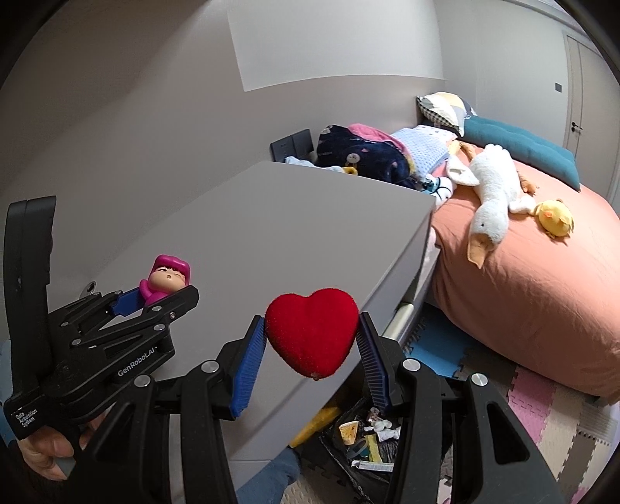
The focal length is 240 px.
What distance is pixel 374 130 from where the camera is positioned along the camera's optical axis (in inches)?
28.22

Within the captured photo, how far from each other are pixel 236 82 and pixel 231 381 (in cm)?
67.5

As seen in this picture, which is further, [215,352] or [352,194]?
[352,194]

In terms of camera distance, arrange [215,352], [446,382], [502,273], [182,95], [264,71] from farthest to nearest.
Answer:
1. [502,273]
2. [264,71]
3. [182,95]
4. [215,352]
5. [446,382]

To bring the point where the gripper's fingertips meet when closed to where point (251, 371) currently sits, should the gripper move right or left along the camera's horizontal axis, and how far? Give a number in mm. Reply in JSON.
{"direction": "left", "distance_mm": 25}

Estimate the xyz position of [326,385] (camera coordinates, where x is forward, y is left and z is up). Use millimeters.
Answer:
(272, -18, -156)

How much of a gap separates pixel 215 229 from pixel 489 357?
3.771 ft

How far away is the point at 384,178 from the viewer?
0.597 m

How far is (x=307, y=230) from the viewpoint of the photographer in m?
0.365

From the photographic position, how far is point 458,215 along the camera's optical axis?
76.1 centimetres

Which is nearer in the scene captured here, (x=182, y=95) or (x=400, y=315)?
(x=182, y=95)

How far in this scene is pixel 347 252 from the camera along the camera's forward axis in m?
0.318

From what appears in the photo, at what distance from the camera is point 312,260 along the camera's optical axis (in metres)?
0.316

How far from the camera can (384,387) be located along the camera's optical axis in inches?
2.66

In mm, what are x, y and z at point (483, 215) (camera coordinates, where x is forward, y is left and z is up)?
(632, -575, 153)

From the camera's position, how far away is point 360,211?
381 mm

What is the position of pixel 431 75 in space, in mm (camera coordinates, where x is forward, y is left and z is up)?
(1440, -1078, 1675)

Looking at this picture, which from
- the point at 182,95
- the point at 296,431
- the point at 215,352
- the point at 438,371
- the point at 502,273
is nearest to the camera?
the point at 215,352

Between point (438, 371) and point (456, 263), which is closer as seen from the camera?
point (456, 263)

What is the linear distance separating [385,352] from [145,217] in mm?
580

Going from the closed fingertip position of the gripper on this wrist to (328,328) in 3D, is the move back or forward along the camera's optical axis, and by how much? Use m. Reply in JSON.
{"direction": "back", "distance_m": 0.022}

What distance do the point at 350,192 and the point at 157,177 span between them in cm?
43.8

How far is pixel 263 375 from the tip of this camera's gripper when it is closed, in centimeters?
12.1

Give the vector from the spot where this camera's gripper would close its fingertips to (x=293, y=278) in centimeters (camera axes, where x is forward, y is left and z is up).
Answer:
(16.8, 2.4, 1.5)

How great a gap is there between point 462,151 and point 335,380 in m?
1.649

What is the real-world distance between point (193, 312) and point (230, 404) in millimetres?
255

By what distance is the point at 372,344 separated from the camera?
0.089 m
